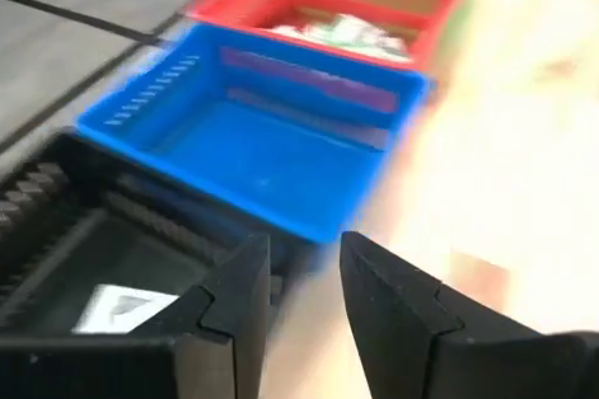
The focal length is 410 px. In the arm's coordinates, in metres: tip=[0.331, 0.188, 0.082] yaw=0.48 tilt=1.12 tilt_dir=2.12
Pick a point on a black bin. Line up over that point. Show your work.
Black bin: pixel (12, 266)
Going straight down, the gripper lands at: (326, 373)
Error right in the image ≈ -0.153 m
Error up in the image ≈ 0.052 m
Image right, in the arm's axes = (cos(yaw), sin(yaw)) = (cos(0.48), sin(0.48)) = (0.887, 0.462)
Image up, in the arm's axes = (-sin(yaw), cos(yaw)) = (-0.462, 0.887)
Move = error right × image right + error up × image up = -0.153 × (0.887, 0.462) + 0.052 × (-0.462, 0.887) = (-0.160, -0.025) m
New position = tip + move = (0.331, 0.188) + (-0.160, -0.025) = (0.171, 0.163) m
Length of the move = √((-0.160)² + (-0.025)²) = 0.162 m
Lined up to begin with (within 0.02 m)? 0.162 ≥ 0.02, so no
